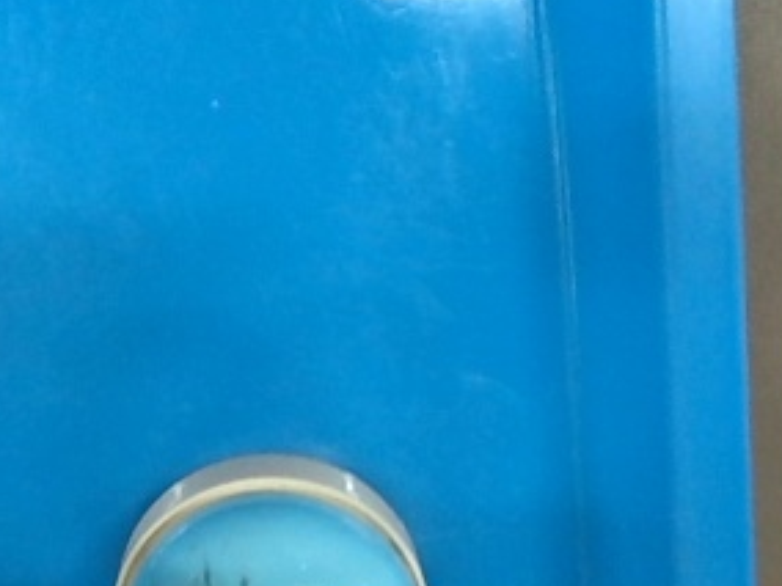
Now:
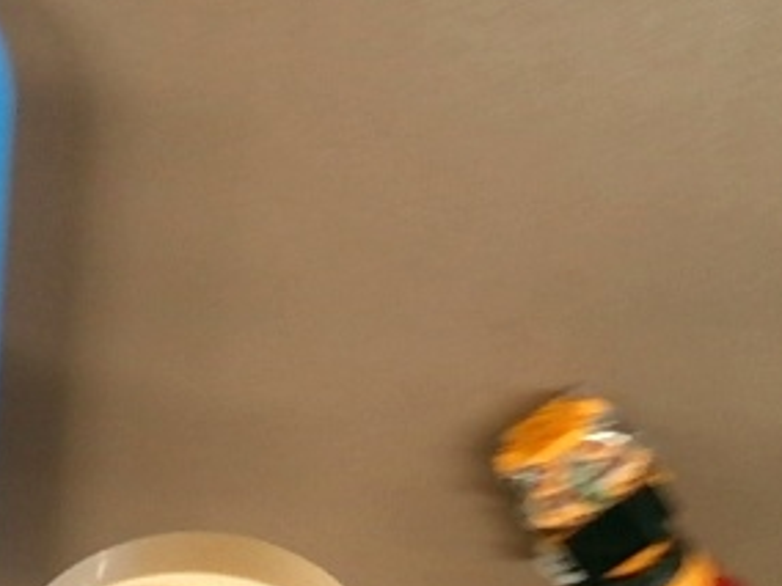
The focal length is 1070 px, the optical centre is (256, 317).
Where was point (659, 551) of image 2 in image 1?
out of view
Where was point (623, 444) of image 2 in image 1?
out of view
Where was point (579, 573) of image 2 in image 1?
out of view
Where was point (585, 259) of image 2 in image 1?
out of view
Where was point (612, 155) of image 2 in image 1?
out of view
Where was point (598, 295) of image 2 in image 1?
out of view
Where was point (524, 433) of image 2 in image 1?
out of view
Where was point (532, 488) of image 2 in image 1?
out of view
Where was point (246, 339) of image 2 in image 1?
out of view
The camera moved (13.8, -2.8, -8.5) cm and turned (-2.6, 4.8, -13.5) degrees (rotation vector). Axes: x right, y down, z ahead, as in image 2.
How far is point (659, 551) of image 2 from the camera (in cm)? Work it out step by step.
Same point in image 1: out of view, so can't triangulate
Estimated depth ≈ 28.6 cm
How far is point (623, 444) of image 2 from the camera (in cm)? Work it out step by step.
Same point in image 1: out of view, so can't triangulate
Estimated depth ≈ 28.2 cm
